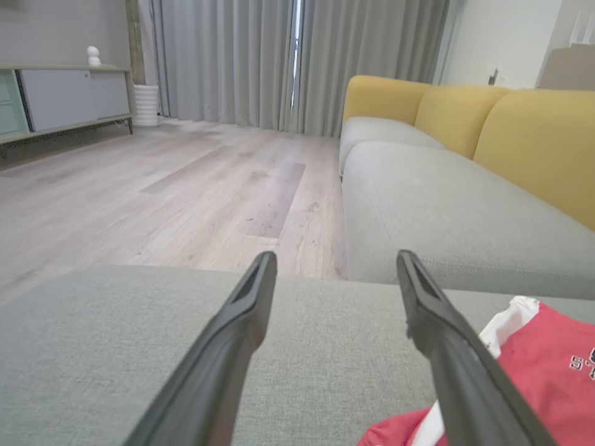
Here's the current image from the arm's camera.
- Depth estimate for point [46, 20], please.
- 2097 millimeters
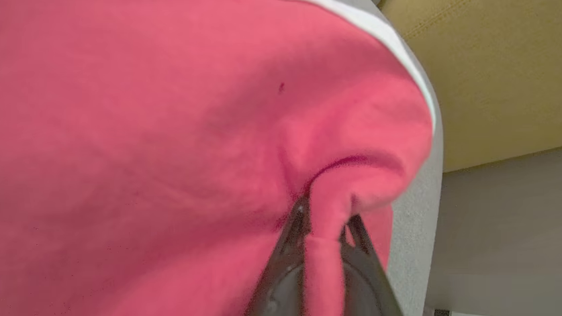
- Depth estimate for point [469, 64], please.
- 374 millimeters
